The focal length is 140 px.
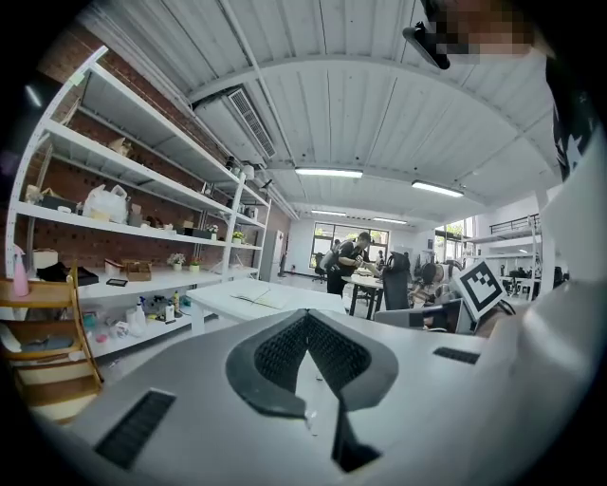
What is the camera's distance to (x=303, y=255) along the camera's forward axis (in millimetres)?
5332

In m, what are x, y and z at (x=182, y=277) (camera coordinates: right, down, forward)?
(-1.226, 0.373, 1.165)

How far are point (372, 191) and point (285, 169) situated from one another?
2.282 m

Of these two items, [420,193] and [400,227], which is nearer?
[420,193]

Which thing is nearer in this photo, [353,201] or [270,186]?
[270,186]

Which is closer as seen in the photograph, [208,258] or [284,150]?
[208,258]

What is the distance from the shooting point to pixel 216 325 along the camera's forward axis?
4.777ft

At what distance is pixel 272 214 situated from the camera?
4.575 meters

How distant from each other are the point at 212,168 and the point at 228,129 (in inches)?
28.85

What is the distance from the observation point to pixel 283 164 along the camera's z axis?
2852 millimetres

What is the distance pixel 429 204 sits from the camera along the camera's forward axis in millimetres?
3301

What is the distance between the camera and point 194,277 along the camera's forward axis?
128.7cm

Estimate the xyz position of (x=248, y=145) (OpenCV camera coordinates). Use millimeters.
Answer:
(-881, -1520, 1958)

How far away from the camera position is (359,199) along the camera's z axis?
13.517 ft

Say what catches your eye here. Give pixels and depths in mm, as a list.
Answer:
- open notebook [257,297]: 742 mm

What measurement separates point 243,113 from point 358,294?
451.6 cm

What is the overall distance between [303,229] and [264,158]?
3.072 metres

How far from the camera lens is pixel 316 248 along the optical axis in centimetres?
524.4
